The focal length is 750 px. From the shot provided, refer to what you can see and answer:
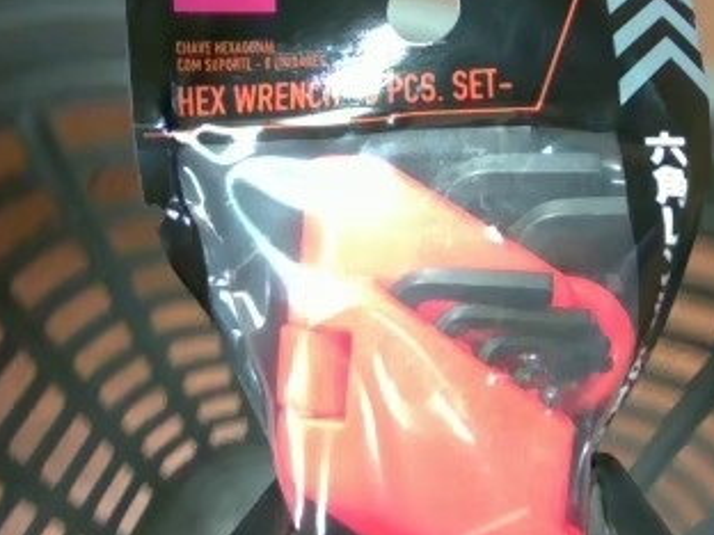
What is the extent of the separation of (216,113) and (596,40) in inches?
2.04

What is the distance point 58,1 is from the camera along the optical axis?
199 mm

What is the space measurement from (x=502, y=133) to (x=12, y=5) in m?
0.16

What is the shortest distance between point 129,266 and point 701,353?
0.631ft

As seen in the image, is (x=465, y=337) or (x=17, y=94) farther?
(x=17, y=94)

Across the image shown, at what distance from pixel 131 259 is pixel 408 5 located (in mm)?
196

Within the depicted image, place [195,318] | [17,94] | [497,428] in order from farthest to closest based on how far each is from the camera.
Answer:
[195,318], [17,94], [497,428]

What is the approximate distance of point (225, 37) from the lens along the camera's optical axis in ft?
0.33

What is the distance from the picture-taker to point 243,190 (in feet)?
0.33

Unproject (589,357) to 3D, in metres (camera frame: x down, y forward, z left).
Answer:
(0.011, 0.086, -0.028)

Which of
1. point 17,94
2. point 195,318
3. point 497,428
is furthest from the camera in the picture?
point 195,318

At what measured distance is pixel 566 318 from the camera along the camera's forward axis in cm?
8.6

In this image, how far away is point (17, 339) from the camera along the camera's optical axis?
261 mm

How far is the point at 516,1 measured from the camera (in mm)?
96

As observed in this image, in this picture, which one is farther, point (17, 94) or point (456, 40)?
point (17, 94)

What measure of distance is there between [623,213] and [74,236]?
20.5 cm

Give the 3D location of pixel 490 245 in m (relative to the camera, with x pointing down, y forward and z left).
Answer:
(-0.003, 0.088, -0.016)

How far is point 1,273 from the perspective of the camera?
244mm

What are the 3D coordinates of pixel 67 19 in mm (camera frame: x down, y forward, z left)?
(-65, 202, 75)

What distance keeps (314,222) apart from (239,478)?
300 mm

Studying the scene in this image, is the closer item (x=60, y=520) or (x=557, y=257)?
(x=557, y=257)

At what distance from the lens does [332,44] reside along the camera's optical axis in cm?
9.8

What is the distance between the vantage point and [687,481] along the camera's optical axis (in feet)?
0.81
